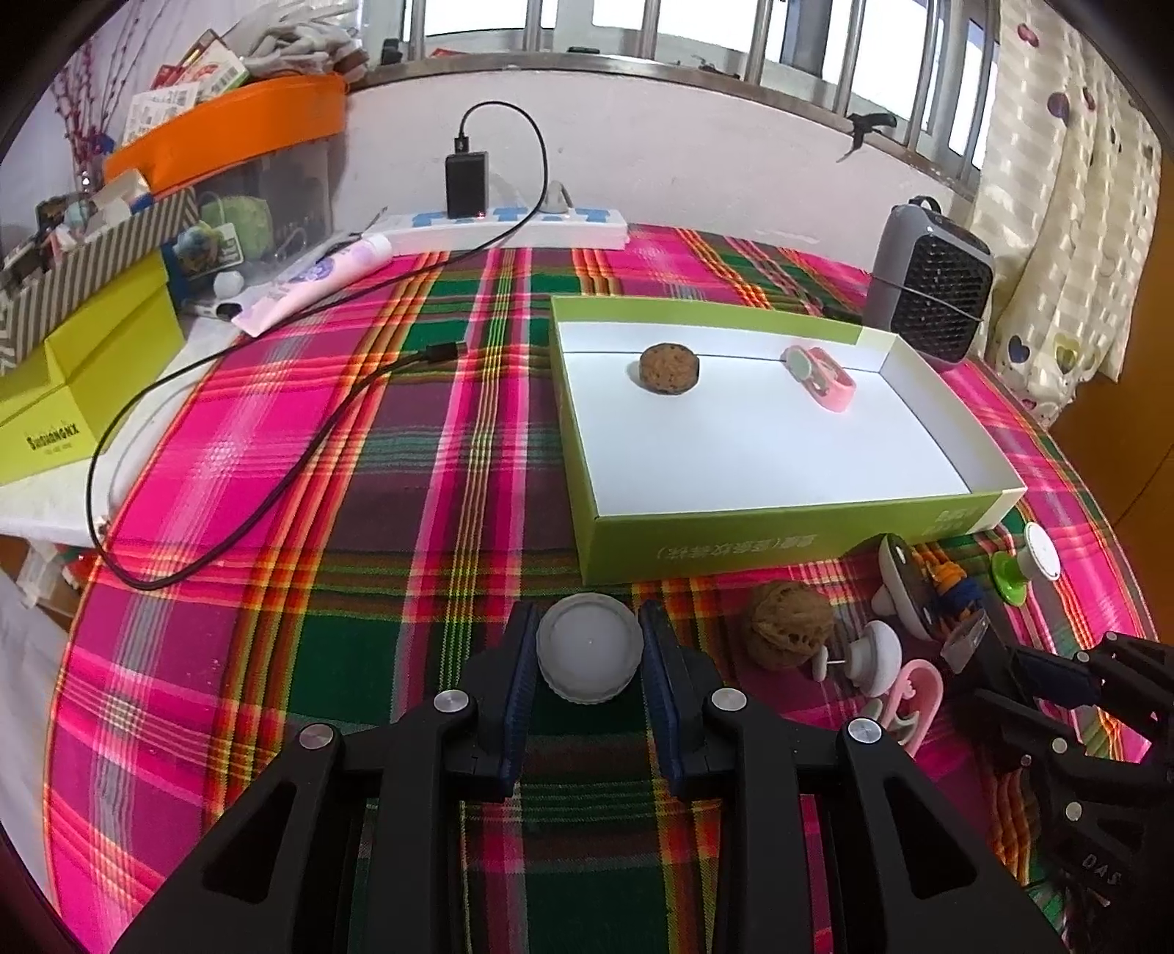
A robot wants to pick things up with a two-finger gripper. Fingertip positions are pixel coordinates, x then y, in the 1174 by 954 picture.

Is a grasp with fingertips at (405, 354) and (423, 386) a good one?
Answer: Yes

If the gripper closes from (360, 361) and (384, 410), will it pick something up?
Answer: No

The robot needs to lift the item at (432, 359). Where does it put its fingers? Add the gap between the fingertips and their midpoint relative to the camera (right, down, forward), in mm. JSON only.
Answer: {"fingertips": [[404, 346], [431, 394]], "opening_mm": 55, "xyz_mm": [-90, -69, 220]}

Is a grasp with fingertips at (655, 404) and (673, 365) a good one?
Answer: Yes

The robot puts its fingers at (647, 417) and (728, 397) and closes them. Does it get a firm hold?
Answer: No

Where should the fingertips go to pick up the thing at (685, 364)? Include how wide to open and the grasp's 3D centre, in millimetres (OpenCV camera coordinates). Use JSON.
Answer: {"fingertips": [[605, 365], [724, 403]], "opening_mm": 63, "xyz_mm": [39, -58, 218]}

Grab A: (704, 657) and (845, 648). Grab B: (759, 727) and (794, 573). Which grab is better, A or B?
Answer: A

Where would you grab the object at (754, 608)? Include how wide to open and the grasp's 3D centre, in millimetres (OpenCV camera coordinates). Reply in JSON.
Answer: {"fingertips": [[710, 645], [834, 635]], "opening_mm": 47, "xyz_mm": [62, 46, 132]}

